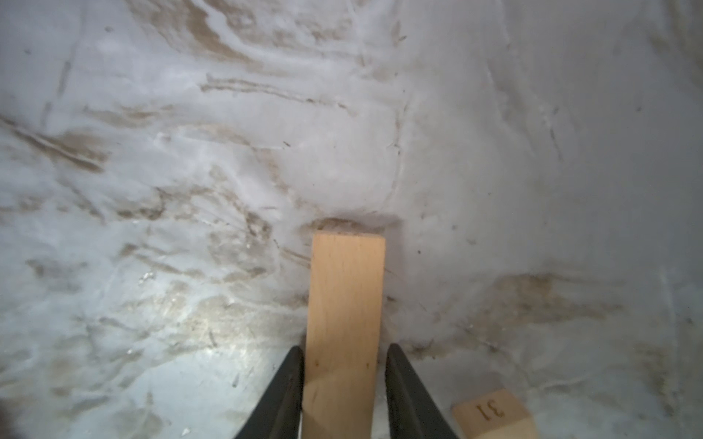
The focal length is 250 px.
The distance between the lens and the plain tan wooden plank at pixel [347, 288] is 8.3 centimeters.
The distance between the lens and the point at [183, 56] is 9.0 centimeters.
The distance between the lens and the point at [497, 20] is 9.8 centimeters.
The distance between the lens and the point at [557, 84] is 10.1 centimeters.
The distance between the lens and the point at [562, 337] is 10.6 centimeters.
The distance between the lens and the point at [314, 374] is 8.3 centimeters.
